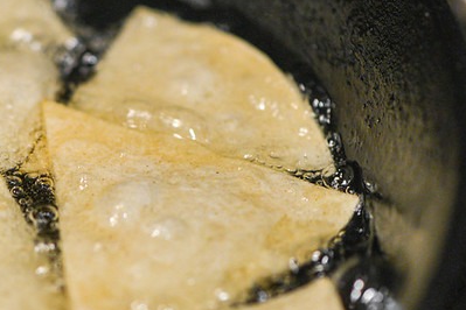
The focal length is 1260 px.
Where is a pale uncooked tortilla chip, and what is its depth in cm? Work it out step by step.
Pixel: (172, 222)
Edges: (60, 208), (331, 238)
Size in pixels = √((331 - 60)² + (238 - 208)²) = 273 px
Physical size ≈ 6.3 cm
Depth = focal length × physical size / size in pixels = 1260 × 6.3 / 273 = 29.1 cm
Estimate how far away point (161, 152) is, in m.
0.308
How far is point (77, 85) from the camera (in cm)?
34.1
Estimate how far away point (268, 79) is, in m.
0.333
